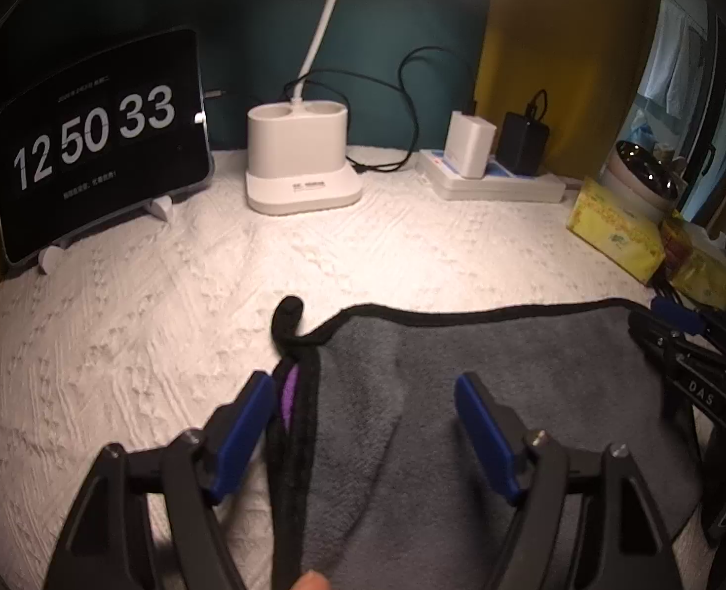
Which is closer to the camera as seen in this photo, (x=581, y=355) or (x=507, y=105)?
(x=581, y=355)

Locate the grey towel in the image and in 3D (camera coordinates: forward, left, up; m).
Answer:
(536, 369), at (0.147, -0.098, -0.041)

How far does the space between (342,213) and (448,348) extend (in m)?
0.143

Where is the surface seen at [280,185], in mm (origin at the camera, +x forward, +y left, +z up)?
(242, 71, 94)

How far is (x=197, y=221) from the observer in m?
0.216

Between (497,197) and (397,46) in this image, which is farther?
(497,197)

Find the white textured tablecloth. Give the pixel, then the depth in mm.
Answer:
(142, 336), 142 mm

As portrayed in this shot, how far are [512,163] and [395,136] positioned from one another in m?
0.137

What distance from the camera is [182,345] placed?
0.144 metres

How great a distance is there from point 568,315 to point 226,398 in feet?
0.716

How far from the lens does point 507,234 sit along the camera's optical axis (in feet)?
0.812

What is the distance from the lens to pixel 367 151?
31.2cm

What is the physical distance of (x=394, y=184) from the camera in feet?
0.931

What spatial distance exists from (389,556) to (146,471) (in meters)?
0.090

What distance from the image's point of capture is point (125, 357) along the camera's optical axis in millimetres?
131

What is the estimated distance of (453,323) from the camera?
0.164m

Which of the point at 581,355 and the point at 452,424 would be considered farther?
the point at 581,355

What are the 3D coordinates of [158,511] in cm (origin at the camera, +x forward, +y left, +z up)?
(8.4, 9.1, -9.5)

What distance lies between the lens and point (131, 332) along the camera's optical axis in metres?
0.142

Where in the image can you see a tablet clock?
(102, 138)
